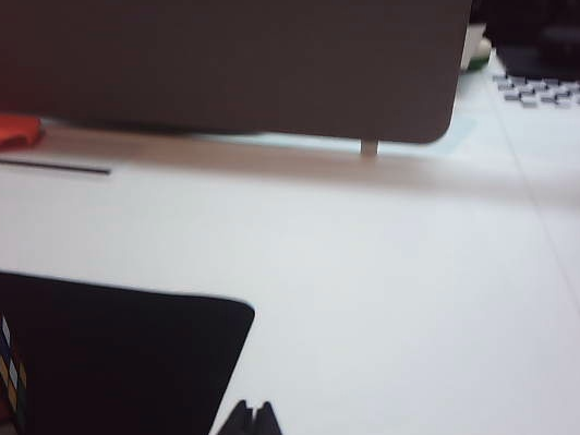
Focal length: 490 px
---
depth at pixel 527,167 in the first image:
0.66m
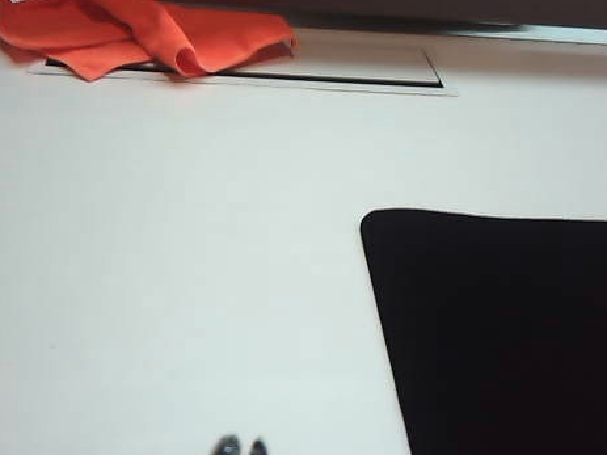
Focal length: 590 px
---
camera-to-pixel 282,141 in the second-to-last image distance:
0.74m
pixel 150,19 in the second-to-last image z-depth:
0.65m
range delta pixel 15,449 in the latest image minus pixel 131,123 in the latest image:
-0.22m
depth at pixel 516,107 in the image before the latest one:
0.88m
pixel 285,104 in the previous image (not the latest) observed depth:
0.67m
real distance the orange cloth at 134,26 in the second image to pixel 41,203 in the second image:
0.25m
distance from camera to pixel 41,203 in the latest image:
0.39m
